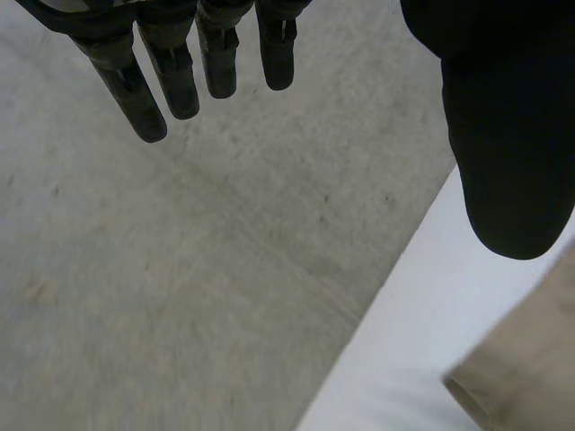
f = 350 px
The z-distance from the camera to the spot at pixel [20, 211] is 49.2 cm.
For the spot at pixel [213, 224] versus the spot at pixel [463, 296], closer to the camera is the spot at pixel [463, 296].
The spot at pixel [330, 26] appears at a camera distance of 71.7 cm.
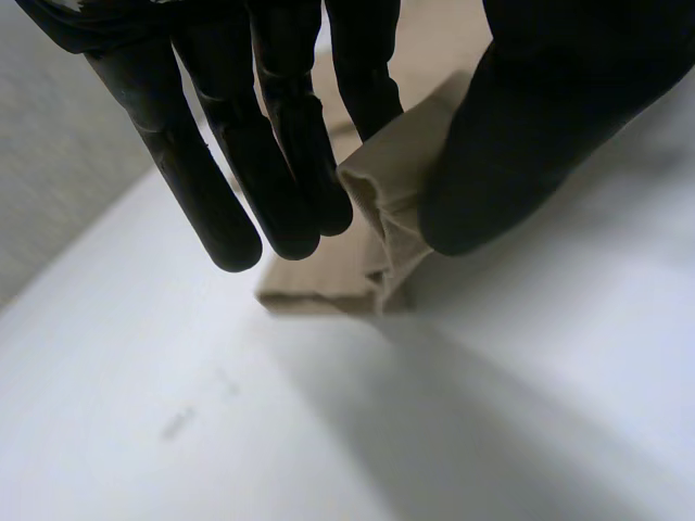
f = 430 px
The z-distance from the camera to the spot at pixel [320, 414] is 24.3 cm.
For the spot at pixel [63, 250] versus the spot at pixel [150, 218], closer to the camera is the spot at pixel [150, 218].
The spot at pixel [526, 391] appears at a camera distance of 19.3 cm.
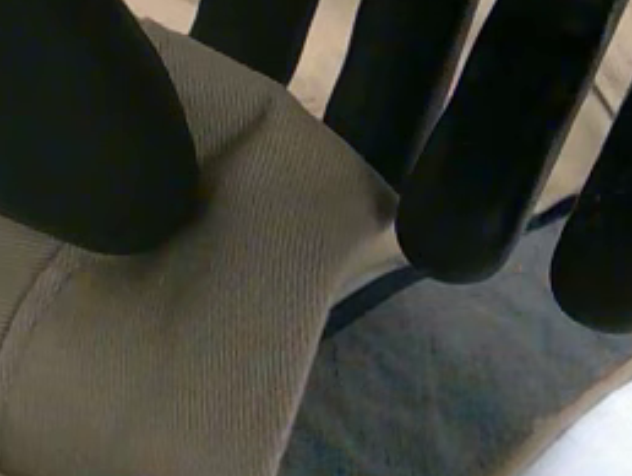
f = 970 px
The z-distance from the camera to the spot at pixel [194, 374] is 11.4 cm.
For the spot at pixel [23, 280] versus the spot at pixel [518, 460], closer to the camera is the spot at pixel [23, 280].
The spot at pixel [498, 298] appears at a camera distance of 20.9 cm.
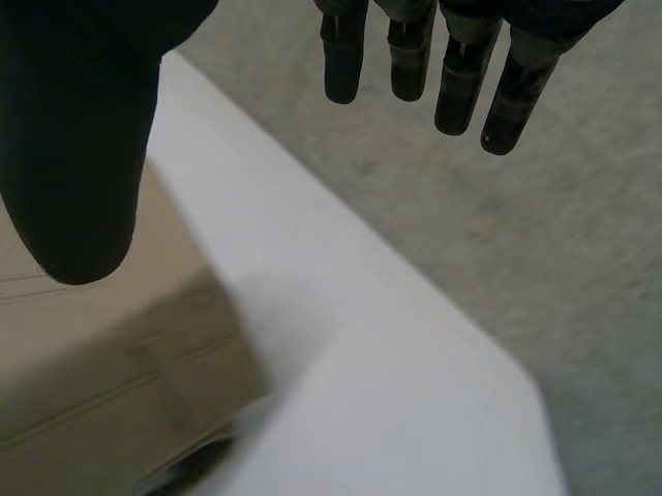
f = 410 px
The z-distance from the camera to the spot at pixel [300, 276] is 42.4 cm.
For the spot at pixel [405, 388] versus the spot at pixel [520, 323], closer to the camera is the spot at pixel [405, 388].
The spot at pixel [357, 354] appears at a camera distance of 38.6 cm.
